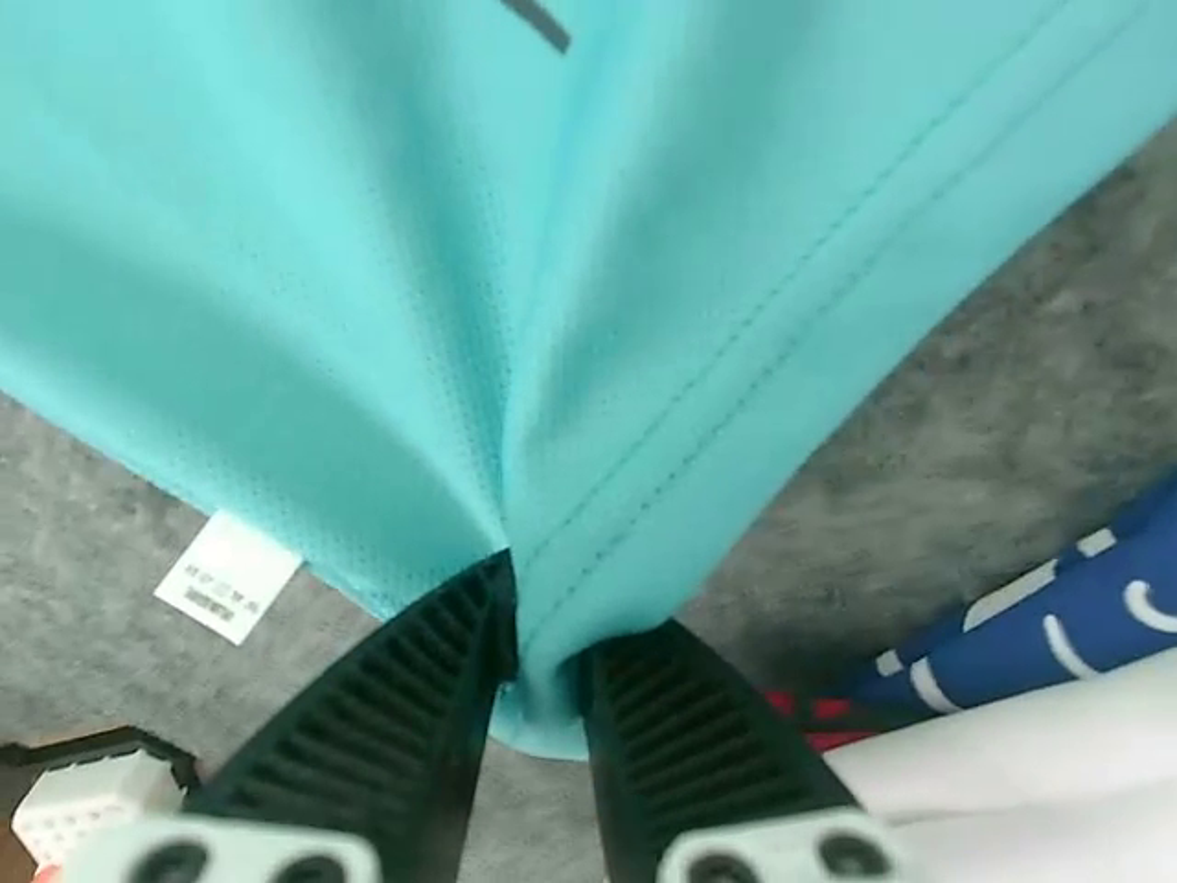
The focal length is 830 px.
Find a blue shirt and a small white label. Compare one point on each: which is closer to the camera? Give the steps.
Blue shirt: at (1030, 635), depth ≈ 14.4 cm
Small white label: at (227, 576), depth ≈ 19.2 cm
Depths: 14.4 < 19.2
Closer: blue shirt
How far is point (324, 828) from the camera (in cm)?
7.7
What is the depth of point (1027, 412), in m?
0.137
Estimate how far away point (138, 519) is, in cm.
18.5
